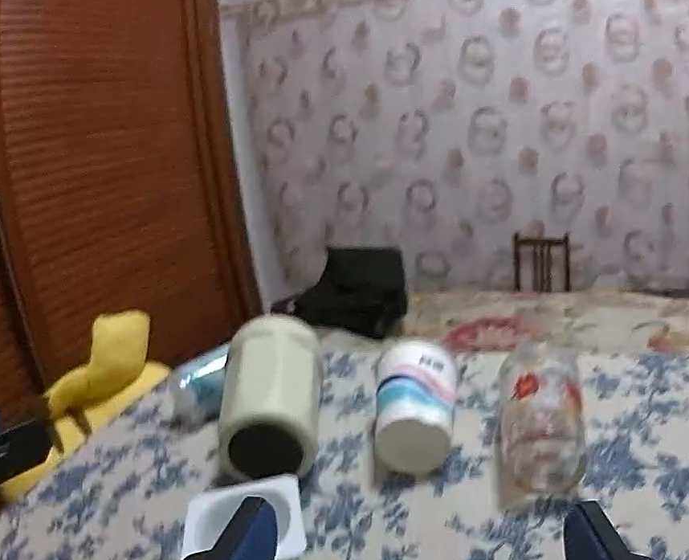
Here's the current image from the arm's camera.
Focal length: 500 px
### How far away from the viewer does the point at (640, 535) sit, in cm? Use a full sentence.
The point at (640, 535) sits 21.4 centimetres from the camera.

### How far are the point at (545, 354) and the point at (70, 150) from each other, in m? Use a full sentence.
Measured in 3D, the distance from the point at (545, 354) to the point at (70, 150) is 1.029 metres.

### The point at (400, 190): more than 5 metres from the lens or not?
no

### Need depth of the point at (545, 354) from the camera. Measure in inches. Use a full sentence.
The estimated depth of the point at (545, 354) from the camera is 12.9 inches.

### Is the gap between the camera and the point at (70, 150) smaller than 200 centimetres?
yes

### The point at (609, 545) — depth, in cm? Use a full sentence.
The point at (609, 545) appears at a camera distance of 7.5 centimetres.

